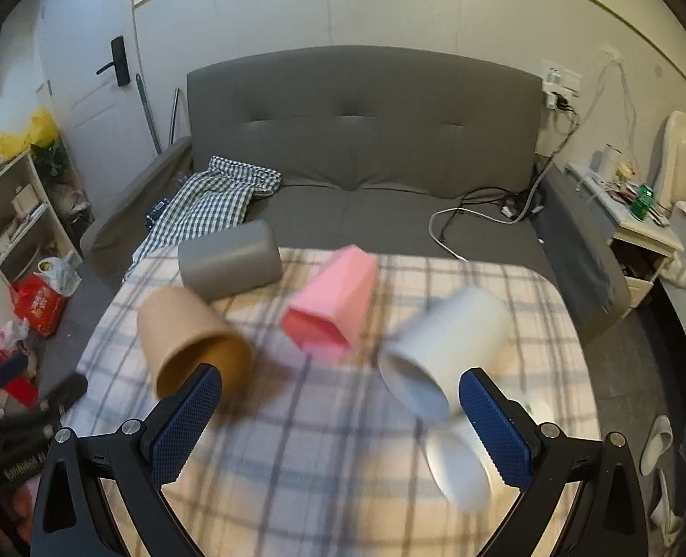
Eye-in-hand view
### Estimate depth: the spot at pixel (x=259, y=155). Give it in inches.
33.1

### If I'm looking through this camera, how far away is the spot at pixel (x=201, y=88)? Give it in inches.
28.1

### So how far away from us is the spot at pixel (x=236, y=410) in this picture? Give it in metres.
0.213

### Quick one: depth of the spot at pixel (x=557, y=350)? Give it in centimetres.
23.7

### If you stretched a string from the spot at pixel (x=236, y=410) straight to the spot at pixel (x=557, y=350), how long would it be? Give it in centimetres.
32.5

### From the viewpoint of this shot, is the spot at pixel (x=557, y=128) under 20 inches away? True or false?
false

